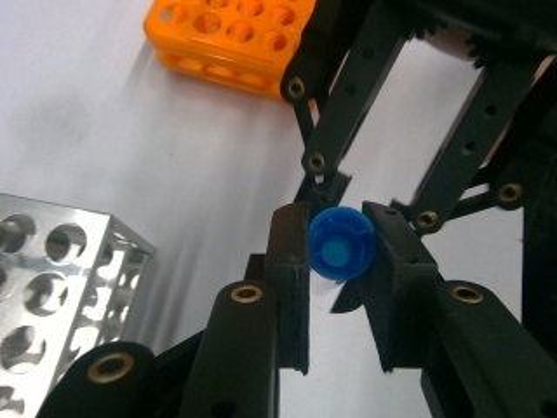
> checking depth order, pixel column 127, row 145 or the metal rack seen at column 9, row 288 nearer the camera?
the metal rack seen at column 9, row 288
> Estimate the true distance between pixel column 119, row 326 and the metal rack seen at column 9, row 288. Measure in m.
0.068 meters
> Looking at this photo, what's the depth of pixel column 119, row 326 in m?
0.224 meters
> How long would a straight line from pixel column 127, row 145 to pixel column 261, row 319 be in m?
0.240 meters
